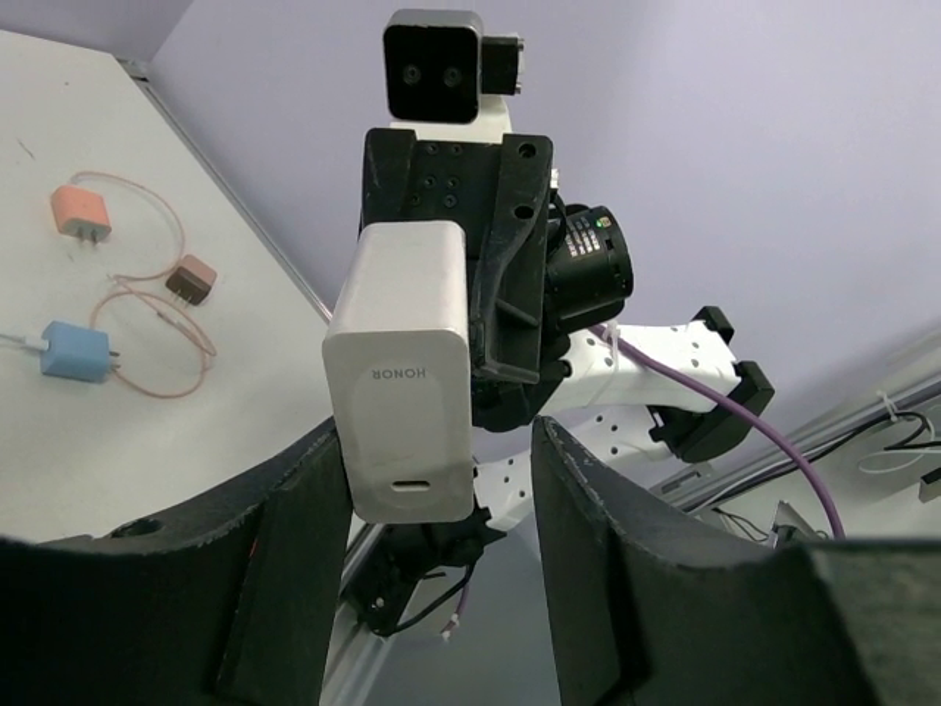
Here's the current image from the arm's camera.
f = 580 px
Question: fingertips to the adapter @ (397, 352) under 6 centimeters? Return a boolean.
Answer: True

